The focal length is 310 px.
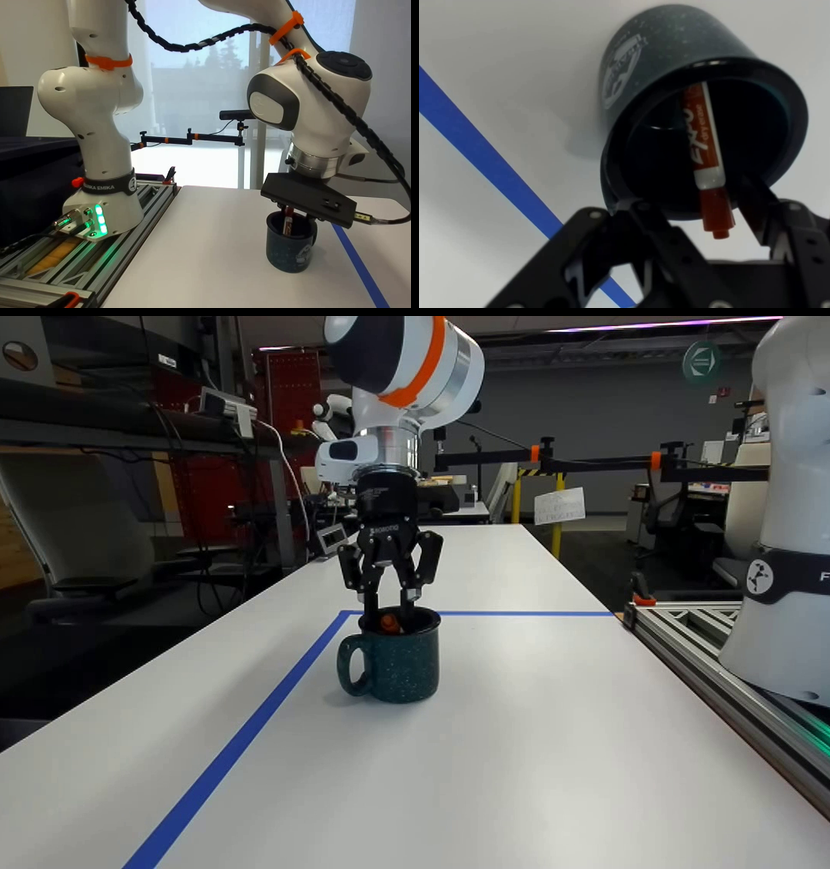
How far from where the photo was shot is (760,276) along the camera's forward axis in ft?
0.289

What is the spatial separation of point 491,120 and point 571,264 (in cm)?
16.4

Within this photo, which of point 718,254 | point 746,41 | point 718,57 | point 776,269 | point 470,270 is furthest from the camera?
point 718,254

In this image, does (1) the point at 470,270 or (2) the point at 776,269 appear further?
(1) the point at 470,270

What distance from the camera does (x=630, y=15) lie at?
0.626ft

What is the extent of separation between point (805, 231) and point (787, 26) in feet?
0.538

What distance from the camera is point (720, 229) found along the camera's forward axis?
16.6cm

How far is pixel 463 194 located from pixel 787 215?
0.250 m

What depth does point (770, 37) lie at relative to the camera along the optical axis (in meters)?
0.211

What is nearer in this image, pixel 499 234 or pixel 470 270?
pixel 499 234

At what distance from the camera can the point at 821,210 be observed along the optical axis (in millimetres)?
361

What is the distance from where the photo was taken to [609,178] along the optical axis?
0.152m

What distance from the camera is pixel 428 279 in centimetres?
34.5

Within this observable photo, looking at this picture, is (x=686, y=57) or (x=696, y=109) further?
(x=696, y=109)

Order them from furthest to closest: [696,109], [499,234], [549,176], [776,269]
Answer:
1. [499,234]
2. [549,176]
3. [696,109]
4. [776,269]

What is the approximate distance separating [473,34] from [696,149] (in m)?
0.145

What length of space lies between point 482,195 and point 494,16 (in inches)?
6.01

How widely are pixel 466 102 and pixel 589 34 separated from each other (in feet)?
0.310

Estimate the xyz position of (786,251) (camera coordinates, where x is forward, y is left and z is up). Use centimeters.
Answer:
(9.5, -5.0, -3.0)

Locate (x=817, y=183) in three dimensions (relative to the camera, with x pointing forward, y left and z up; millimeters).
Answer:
(324, -205, -31)

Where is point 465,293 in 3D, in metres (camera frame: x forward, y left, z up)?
(0.373, 0.184, -0.162)

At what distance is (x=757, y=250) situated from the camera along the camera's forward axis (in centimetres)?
40.6

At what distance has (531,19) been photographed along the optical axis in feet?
0.610
